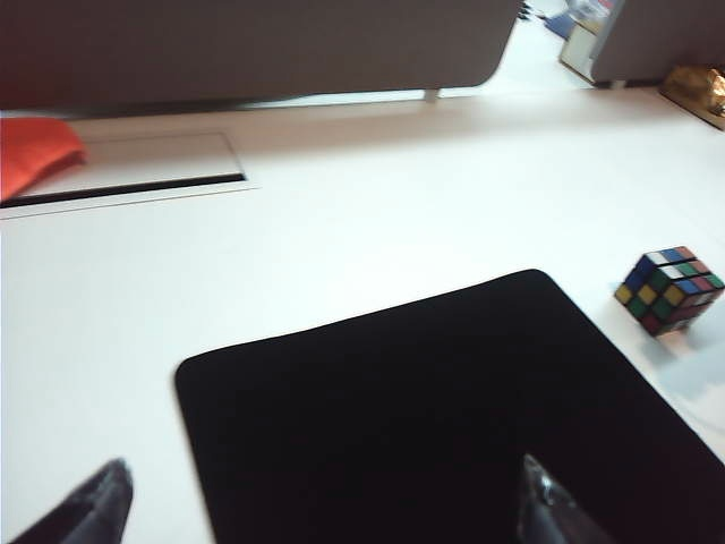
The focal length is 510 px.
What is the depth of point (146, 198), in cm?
49.4
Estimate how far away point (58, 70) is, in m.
0.509
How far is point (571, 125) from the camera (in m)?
0.791
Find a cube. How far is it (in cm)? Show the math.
Pixel: (668, 289)
Opposite edges: (637, 319), (697, 259)
Size in the image = sqrt((697 - 637)^2 + (319 - 259)^2) = 85 px
Real size: about 7.8 cm
Distance from the camera = focal length * real size / size in the image = 510 * 7.8 / 85 = 46.8 cm
